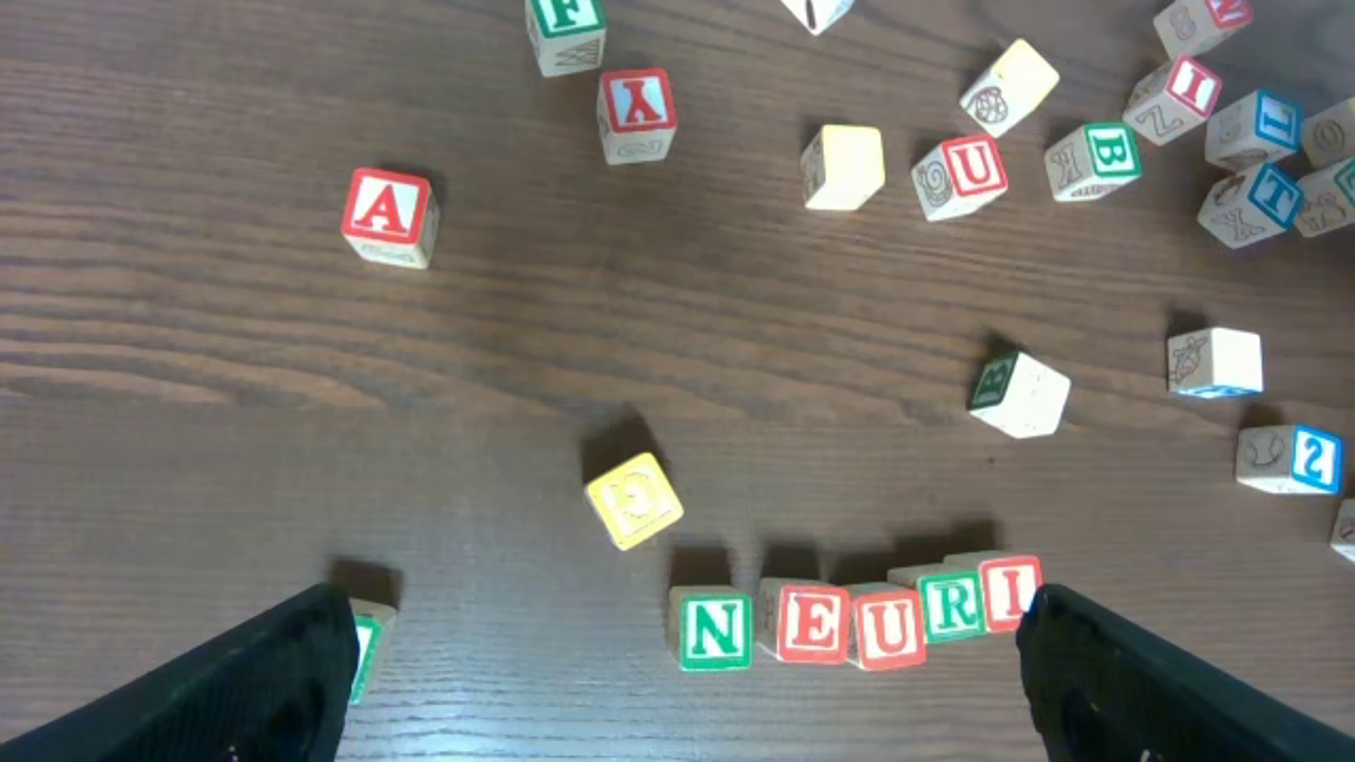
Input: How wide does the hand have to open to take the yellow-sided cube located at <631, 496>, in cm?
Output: Somewhere near 3.0 cm.
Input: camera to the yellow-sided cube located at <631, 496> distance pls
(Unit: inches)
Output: It's 11.0 in away.
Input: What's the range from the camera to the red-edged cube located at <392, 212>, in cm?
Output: It's about 27.7 cm away.
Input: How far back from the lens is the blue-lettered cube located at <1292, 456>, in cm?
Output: Maybe 34.4 cm.
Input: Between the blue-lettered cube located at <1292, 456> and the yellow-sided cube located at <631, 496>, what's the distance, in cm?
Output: approx 33.5 cm
